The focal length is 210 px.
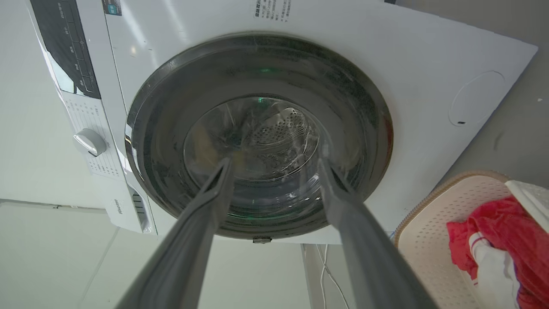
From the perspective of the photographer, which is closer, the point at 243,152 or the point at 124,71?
the point at 124,71

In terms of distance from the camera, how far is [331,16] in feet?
0.97

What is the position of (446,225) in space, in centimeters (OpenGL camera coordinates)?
(37.6, -15.8, -44.7)

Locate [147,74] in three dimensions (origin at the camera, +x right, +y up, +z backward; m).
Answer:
(-0.207, 0.129, -0.343)

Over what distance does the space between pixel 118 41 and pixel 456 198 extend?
2.088 feet

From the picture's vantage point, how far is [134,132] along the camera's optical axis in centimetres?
33.7

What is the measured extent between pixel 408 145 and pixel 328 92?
253 mm

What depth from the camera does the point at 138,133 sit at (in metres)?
0.34

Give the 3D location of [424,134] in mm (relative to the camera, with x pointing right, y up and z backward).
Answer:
(313, 38, -430)

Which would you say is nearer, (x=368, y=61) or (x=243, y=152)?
(x=368, y=61)

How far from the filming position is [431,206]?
40.7cm

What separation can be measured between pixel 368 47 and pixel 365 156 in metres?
0.19

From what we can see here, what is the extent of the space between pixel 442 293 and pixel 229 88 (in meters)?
0.61

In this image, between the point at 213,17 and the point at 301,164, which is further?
the point at 301,164

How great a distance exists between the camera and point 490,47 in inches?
13.19

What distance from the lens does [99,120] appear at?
0.40 metres

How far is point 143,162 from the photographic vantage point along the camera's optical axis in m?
0.38

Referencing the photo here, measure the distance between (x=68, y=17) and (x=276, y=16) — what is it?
319mm

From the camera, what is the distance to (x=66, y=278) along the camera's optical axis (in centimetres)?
87.2

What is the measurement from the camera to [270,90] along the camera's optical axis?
0.32 meters

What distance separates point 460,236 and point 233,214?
0.50 meters
